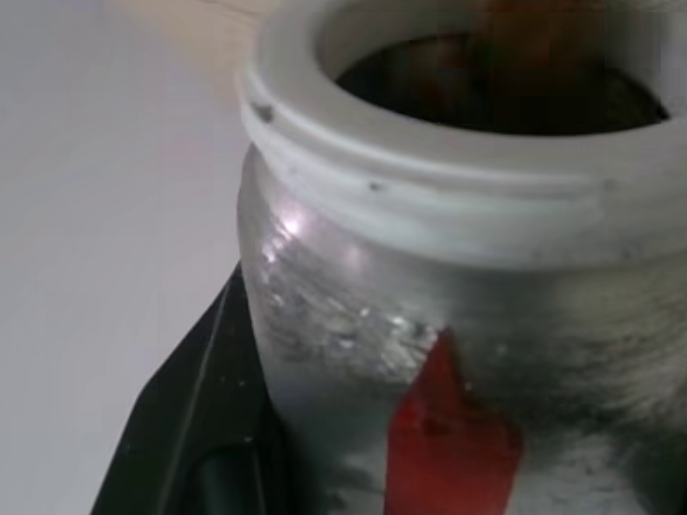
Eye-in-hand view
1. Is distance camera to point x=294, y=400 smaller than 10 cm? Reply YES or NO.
YES
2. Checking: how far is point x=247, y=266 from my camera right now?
about 6.4 cm
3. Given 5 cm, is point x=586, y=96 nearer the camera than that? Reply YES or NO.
NO
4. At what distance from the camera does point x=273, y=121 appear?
about 5.5 cm
